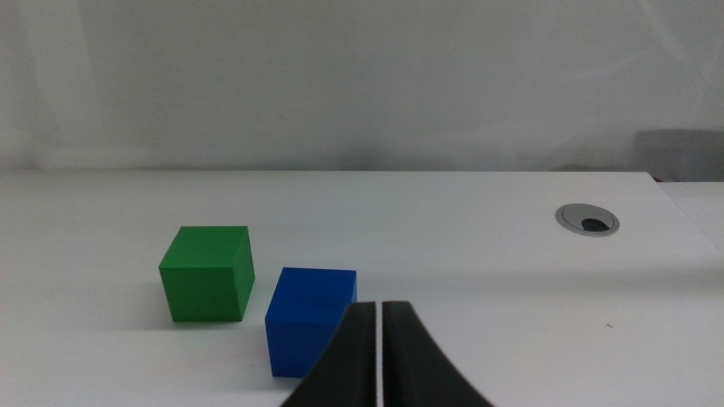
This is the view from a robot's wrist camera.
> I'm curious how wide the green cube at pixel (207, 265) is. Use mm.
Roughly 70 mm
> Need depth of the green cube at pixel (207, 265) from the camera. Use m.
Roughly 0.35 m
